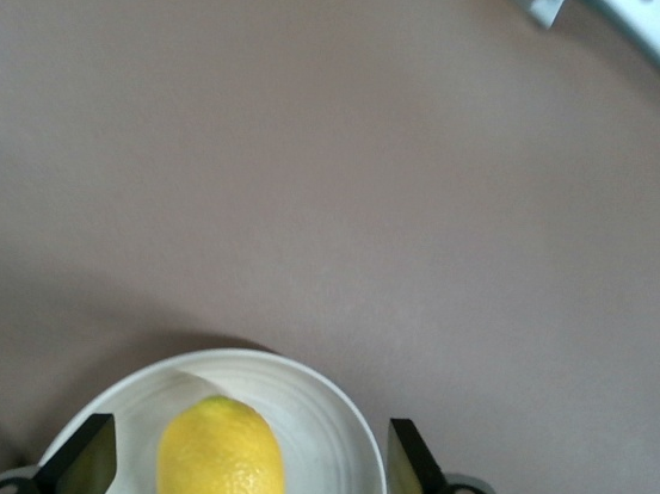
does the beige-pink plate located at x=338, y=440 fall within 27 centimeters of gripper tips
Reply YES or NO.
YES
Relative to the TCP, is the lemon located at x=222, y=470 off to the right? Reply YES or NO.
NO
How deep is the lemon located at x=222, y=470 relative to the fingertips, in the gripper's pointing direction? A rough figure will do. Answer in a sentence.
In the gripper's forward direction, the gap from the tips to the lemon located at x=222, y=470 measures 1 inch.
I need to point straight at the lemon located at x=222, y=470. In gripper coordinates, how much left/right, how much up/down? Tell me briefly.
It's 1.4 centimeters to the left and 2.6 centimeters down.
